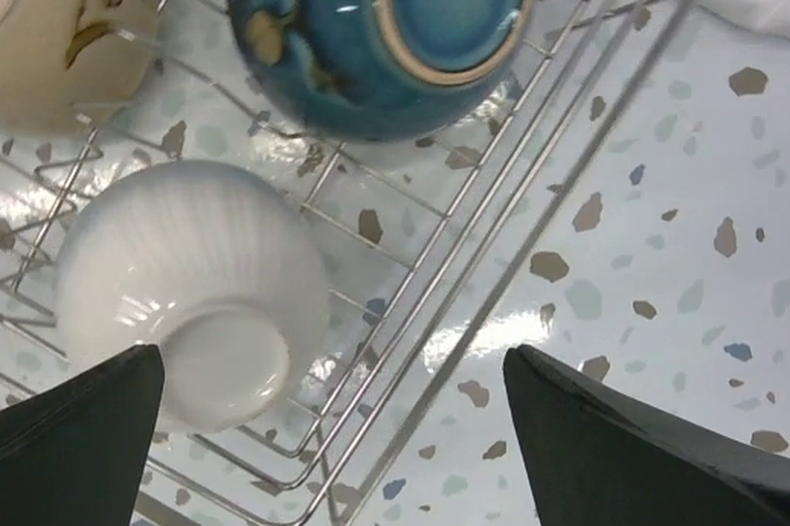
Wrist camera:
If the dish rack near column 264, row 496 were shoved to the left across the picture, would it head toward the middle or the edge? Return JSON. Answer: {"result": "the edge"}
Assuming grippers parked at each side edge of the image and the closer one picks things up, will the left gripper pick up the dish rack near column 264, row 496? Return JSON. Answer: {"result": "yes"}
